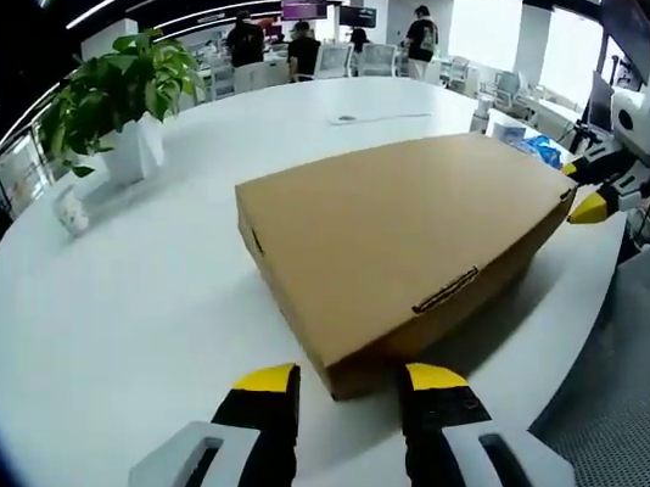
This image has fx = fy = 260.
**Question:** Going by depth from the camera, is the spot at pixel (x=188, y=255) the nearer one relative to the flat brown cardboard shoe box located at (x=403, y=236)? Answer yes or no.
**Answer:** no

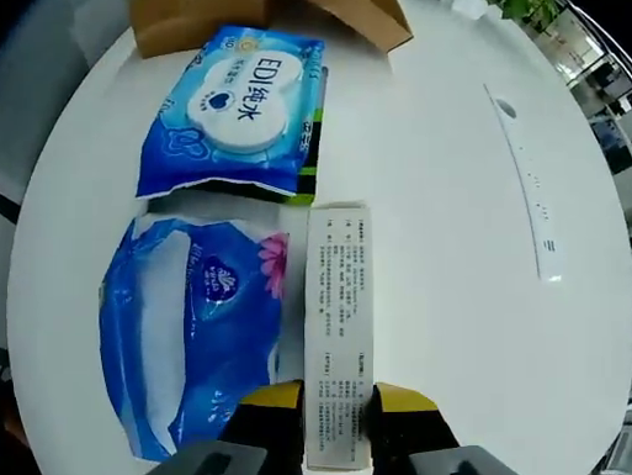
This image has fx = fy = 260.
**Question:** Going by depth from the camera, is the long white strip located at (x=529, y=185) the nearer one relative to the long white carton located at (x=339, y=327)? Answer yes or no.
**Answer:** no

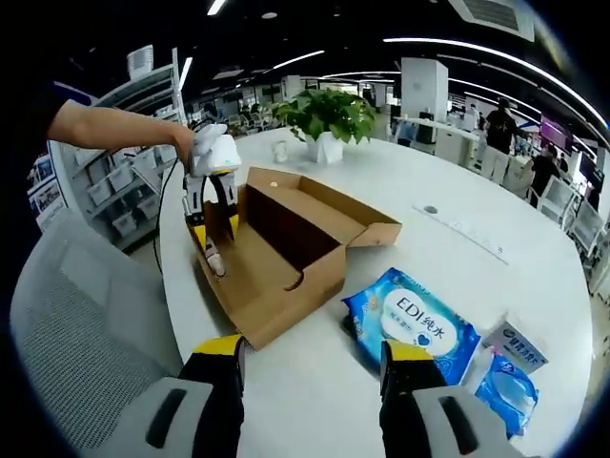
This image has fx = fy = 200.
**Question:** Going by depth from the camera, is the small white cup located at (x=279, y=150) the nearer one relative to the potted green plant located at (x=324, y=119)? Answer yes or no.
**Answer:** no

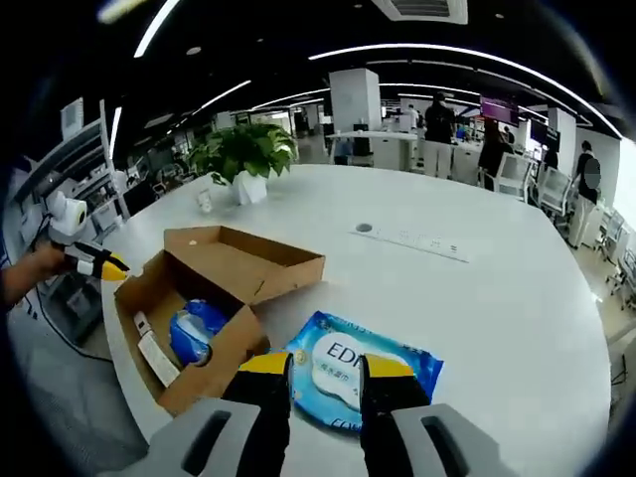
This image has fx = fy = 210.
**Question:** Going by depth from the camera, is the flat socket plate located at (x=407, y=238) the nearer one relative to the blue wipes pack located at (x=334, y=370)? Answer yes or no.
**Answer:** no

